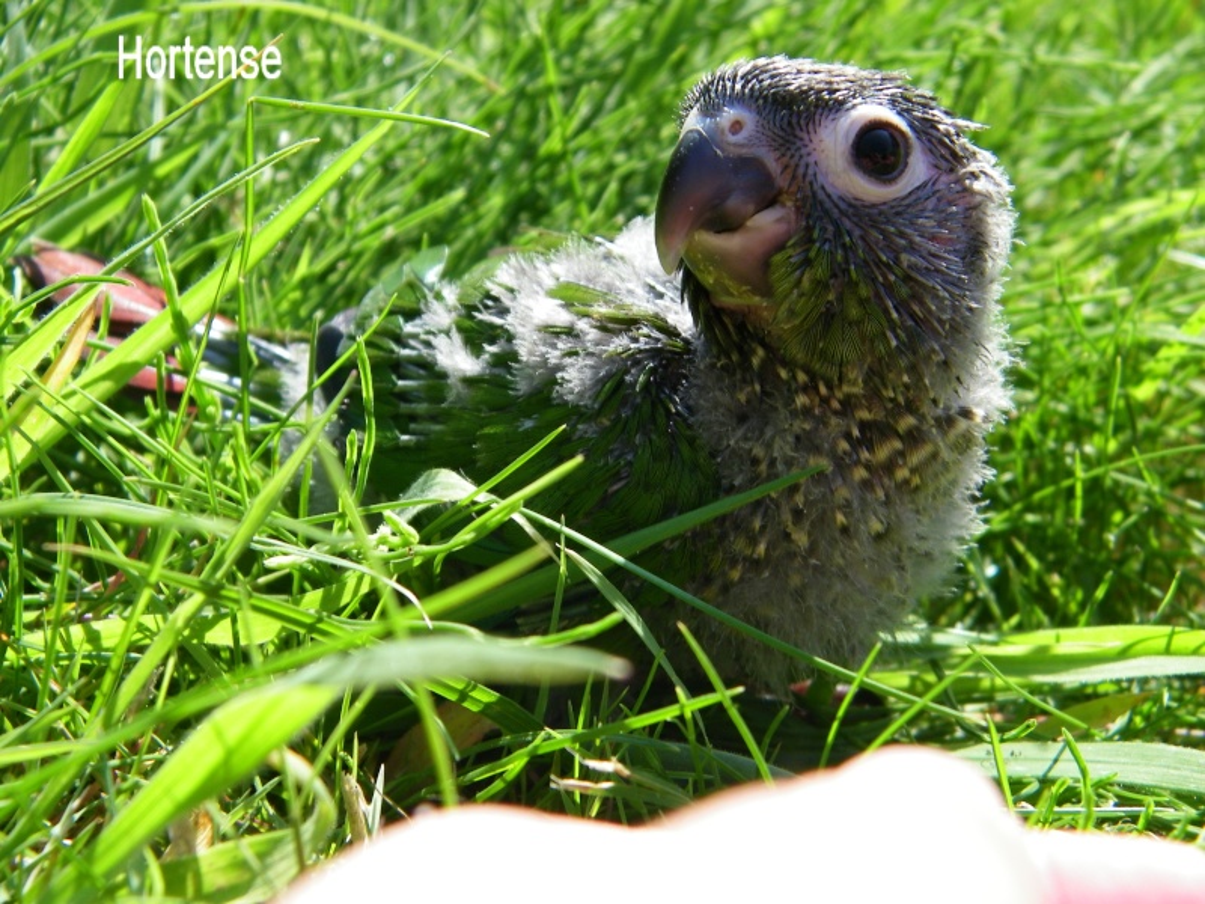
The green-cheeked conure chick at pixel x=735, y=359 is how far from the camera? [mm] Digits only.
156

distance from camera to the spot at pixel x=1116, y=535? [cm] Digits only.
18.6

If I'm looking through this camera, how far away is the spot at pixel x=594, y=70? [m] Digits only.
0.227

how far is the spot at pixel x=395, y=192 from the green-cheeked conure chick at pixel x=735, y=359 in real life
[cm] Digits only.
6.8

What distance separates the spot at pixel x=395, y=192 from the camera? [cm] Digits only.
20.9

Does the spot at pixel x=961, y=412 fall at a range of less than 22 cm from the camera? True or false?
true

